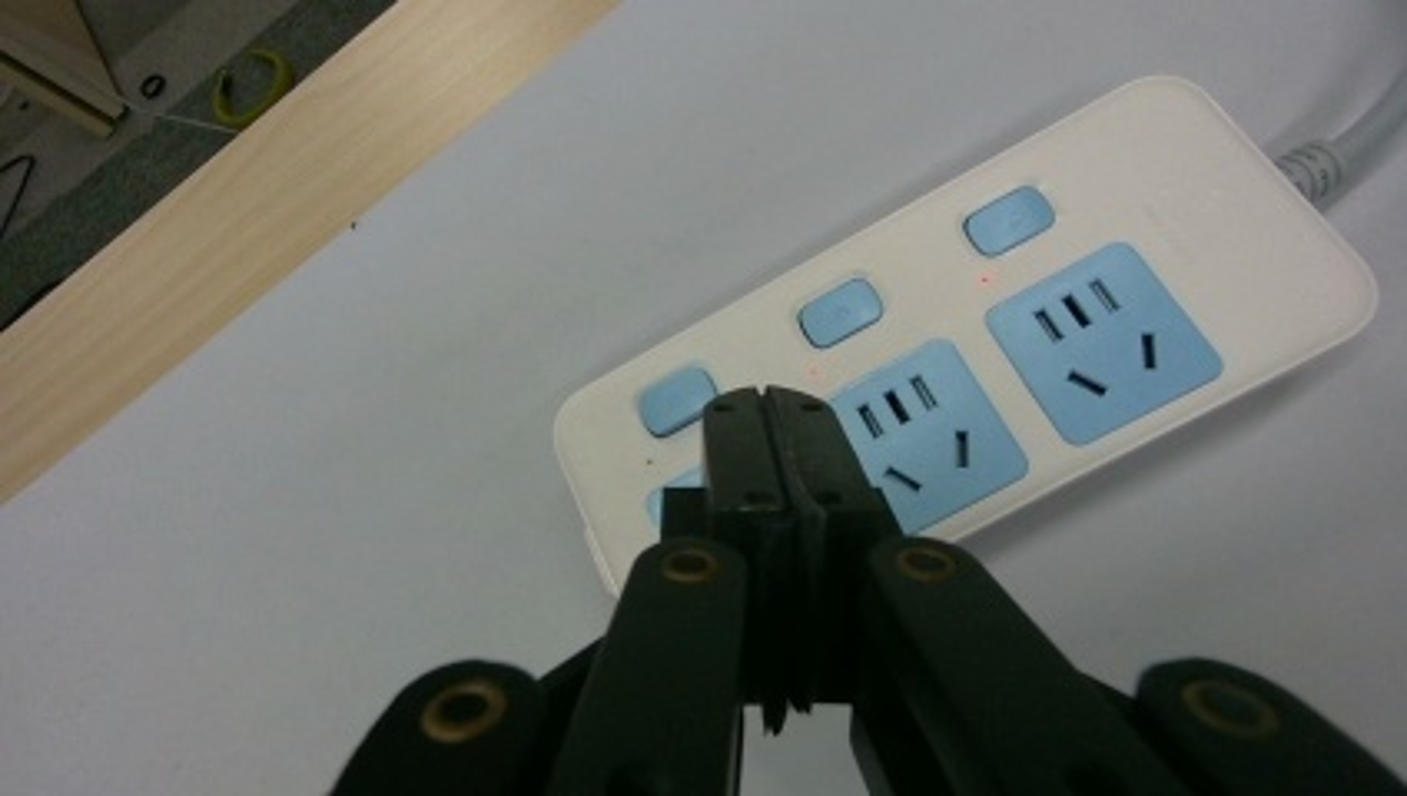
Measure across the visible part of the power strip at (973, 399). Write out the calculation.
True size ≈ 6.9 cm
Endpoints: (878, 222), (1027, 500)
Size in the image = √((1027 − 878)² + (500 − 222)²) = 315 px
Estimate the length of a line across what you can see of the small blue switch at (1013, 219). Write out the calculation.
True size ≈ 1.8 cm
Endpoints: (975, 241), (1047, 200)
Size in the image = √((1047 − 975)² + (241 − 200)²) = 83 px
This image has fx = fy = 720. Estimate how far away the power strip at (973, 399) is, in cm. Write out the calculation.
Distance = focal length × true size / size in the image = 720 × 6.9 / 315 = 15.8 cm
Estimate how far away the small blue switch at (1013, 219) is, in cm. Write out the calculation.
Distance = focal length × true size / size in the image = 720 × 1.8 / 83 = 15.6 cm
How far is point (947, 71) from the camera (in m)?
0.205
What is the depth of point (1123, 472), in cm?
16.8
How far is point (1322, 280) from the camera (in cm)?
14.1
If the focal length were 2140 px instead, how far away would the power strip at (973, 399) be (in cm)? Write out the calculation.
Distance = focal length × true size / size in the image = 2140 × 6.9 / 315 = 46.9 cm
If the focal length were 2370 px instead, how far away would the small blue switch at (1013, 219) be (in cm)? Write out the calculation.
Distance = focal length × true size / size in the image = 2370 × 1.8 / 83 = 51.4 cm
